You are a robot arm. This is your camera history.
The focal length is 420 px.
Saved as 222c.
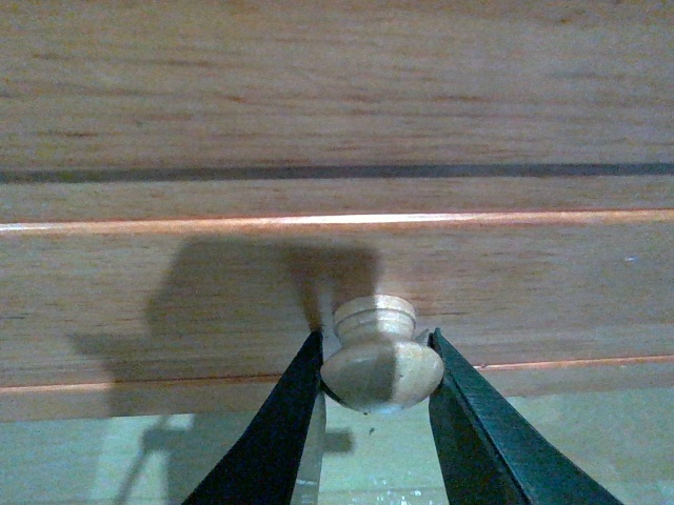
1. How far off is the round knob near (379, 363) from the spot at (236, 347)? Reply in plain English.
Straight-line distance, the spot at (236, 347) to the round knob near (379, 363): 4.0 centimeters.
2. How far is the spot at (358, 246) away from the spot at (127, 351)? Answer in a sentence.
A string stretched from the spot at (358, 246) to the spot at (127, 351) would measure 6.4 centimeters.
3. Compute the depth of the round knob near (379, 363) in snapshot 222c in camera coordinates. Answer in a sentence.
The depth of the round knob near (379, 363) in snapshot 222c is 7.5 centimeters.
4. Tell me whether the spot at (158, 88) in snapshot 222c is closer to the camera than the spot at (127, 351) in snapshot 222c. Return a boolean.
True
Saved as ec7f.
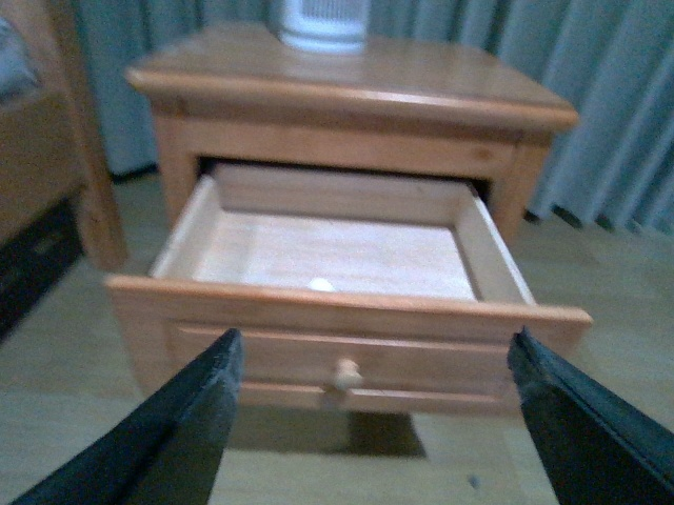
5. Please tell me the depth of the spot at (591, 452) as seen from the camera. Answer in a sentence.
Judging by eye, the spot at (591, 452) is 7.1 centimeters from the camera.
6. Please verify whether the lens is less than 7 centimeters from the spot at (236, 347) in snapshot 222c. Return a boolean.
False
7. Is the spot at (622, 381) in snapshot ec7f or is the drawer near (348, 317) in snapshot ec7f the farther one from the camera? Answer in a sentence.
For the spot at (622, 381) in snapshot ec7f versus the drawer near (348, 317) in snapshot ec7f, the deeper object is the spot at (622, 381) in snapshot ec7f.
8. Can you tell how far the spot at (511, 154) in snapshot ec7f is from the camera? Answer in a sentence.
The photo places the spot at (511, 154) in snapshot ec7f at a depth of 47.5 centimeters.
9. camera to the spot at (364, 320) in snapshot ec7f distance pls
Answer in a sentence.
From where the picture was taken, the spot at (364, 320) in snapshot ec7f is about 29.5 centimeters away.
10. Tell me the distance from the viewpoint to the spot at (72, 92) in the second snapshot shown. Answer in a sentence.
Looking through the camera, the spot at (72, 92) in the second snapshot shown is about 70.5 centimeters away.
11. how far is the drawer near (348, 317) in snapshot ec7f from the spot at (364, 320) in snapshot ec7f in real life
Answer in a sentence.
A straight line from the spot at (364, 320) in snapshot ec7f to the drawer near (348, 317) in snapshot ec7f would be 1.2 centimeters long.
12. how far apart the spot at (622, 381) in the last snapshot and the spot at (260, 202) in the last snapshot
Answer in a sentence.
The real-world distance between the spot at (622, 381) in the last snapshot and the spot at (260, 202) in the last snapshot is approximately 73.7 centimeters.
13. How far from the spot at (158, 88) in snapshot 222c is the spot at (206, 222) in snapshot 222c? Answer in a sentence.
The distance separating the spot at (206, 222) in snapshot 222c and the spot at (158, 88) in snapshot 222c is roughly 2.1 centimeters.
